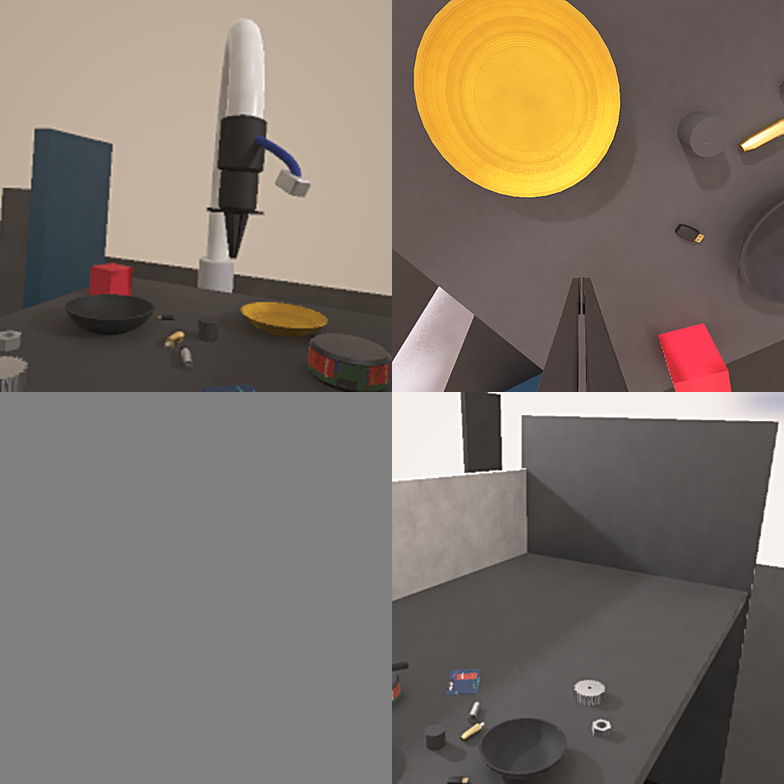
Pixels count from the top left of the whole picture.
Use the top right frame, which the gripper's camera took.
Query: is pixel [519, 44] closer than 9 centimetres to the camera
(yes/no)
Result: no
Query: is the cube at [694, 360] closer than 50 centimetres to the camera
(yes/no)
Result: yes
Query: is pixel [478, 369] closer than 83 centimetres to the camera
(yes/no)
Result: no
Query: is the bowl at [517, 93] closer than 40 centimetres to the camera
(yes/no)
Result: yes
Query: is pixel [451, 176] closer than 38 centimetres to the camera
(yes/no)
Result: yes
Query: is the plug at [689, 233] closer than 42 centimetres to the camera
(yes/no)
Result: yes
